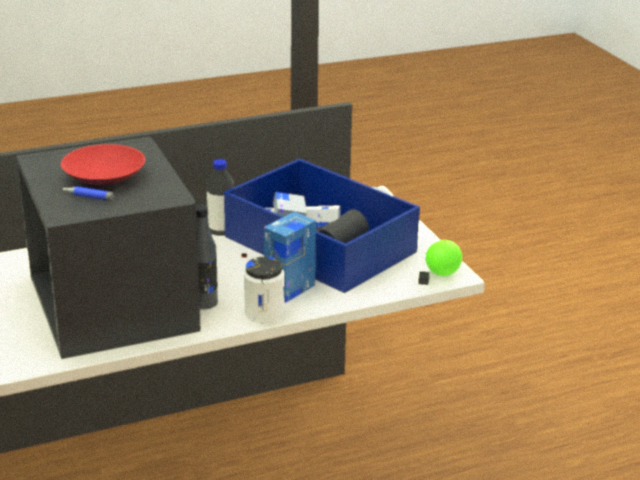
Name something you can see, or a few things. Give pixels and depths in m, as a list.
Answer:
- box [289,204]: 2.817 m
- bottle [217,197]: 2.840 m

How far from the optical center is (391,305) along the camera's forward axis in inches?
103.97

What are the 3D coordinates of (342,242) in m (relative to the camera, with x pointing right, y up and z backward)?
(0.051, -0.006, -2.730)

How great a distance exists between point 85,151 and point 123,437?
1.15 metres

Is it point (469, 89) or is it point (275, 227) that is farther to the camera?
point (469, 89)

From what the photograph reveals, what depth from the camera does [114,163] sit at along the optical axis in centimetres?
252.3

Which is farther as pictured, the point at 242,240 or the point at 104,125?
the point at 104,125

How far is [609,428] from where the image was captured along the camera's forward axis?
136.66 inches

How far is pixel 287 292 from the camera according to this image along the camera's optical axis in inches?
102.95

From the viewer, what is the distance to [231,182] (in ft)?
9.34

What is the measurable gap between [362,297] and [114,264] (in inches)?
22.64

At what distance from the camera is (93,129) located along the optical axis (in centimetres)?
531.6

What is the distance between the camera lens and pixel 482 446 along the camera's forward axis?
11.124ft

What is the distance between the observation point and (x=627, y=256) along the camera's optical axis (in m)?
4.37

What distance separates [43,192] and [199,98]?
3289mm

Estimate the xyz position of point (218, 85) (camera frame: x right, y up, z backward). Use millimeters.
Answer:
(-488, 742, -5802)

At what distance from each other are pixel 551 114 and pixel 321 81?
112.2cm

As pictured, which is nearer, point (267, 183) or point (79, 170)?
point (79, 170)
